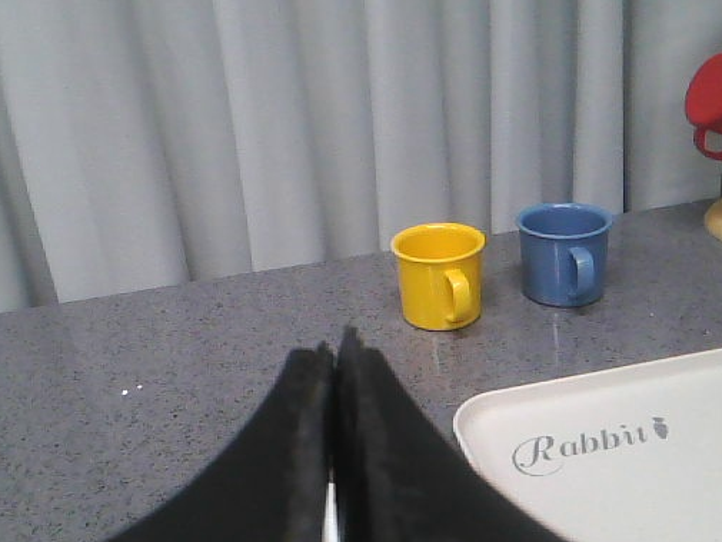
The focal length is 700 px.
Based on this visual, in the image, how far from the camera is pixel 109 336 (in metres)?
0.639

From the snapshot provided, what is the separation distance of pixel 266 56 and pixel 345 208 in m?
0.179

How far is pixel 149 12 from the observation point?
63.8 cm

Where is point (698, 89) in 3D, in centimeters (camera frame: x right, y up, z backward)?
(30.8, 16.6, -64.9)

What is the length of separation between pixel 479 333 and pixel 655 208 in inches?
12.85

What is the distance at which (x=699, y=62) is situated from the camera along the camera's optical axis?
0.728 metres

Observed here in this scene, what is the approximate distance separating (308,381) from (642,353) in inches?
18.77

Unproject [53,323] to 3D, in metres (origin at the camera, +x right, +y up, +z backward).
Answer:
(-0.297, -0.051, -0.674)

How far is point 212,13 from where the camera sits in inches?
25.21

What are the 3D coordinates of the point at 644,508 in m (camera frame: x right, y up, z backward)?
(0.153, -0.128, -0.394)

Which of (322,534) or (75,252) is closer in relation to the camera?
(322,534)

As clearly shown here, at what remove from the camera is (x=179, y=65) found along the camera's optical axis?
0.660 m

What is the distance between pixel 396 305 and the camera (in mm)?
638

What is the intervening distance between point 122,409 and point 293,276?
0.238m

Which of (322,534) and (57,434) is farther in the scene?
(57,434)

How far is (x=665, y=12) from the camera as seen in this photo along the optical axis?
27.83 inches

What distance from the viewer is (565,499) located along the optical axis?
0.403 metres

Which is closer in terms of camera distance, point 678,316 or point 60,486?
point 60,486

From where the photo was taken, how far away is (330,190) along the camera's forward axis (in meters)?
0.734

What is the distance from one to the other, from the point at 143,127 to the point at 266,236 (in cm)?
16.3

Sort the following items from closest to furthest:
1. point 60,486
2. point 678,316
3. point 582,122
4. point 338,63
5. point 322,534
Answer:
1. point 322,534
2. point 60,486
3. point 678,316
4. point 338,63
5. point 582,122

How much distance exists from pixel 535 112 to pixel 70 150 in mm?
460

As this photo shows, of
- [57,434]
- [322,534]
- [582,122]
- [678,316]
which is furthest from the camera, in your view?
[582,122]
